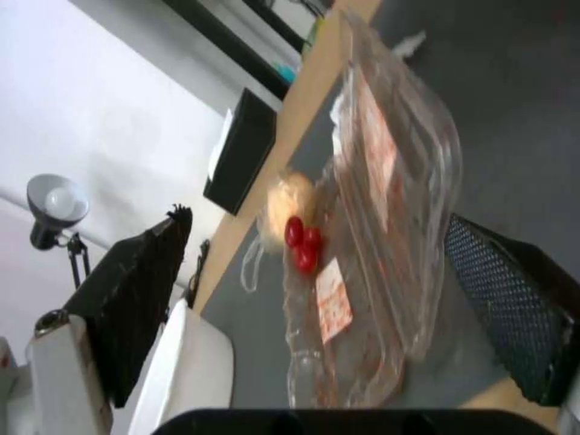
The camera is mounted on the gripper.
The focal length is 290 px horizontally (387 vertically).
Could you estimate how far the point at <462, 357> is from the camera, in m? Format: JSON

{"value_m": 0.168}

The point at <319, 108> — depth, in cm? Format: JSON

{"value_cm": 49.0}

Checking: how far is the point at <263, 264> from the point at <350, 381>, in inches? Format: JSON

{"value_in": 10.3}

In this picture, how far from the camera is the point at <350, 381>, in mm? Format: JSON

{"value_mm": 225}

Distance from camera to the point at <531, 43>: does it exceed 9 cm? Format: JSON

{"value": true}

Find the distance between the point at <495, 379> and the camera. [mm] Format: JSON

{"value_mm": 151}

